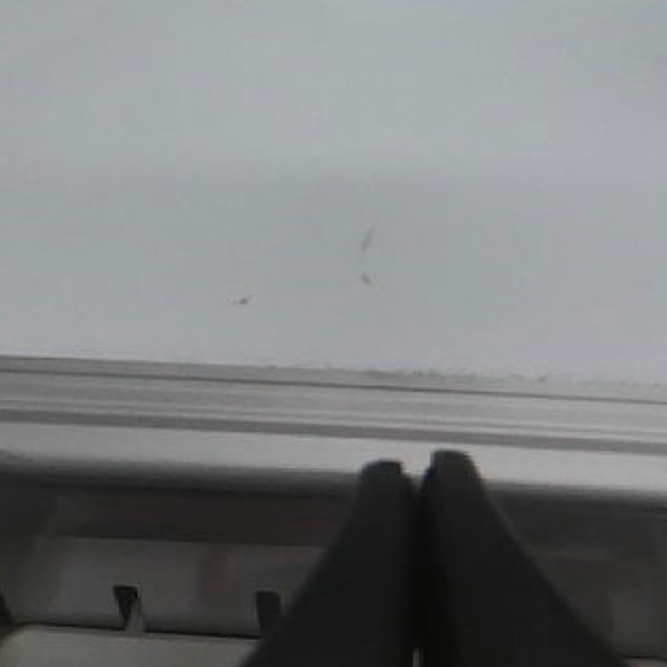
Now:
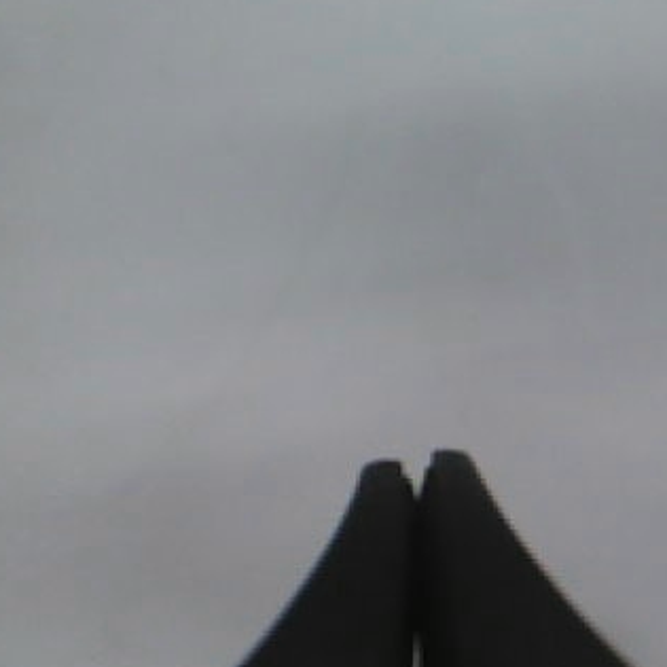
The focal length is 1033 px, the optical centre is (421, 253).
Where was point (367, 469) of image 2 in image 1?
on the gripper
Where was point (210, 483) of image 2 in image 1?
[61, 118]
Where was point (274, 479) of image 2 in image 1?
[130, 123]
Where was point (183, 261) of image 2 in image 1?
out of view
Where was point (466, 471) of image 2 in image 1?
on the gripper
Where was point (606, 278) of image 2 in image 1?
out of view
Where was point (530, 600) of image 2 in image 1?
on the gripper
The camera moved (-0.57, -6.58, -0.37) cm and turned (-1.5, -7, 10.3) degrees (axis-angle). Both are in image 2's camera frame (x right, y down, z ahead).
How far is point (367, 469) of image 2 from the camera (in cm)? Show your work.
In image 1: it moves with the camera, so can't triangulate
Depth by eye: about 10.8 cm
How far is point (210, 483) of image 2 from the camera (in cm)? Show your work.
In image 1: (61, 118)
Lens distortion: small
Without the rotation = (61, 118) rotated by (1.5, 7, -10.3) degrees = (176, 149)
Parallax in y = 149 - 483 = -334 px
Pixels from centre = 149 - 253 = -104 px
Depth = (focal length * move down - pixels from centre * move ahead) / parallax = (1033 * (-6.58) - (-104) * (-0.37)) / (-334) = (-6797.14 - 38.48) / (-334) = -6835.62 / (-334) = 20.5 cm
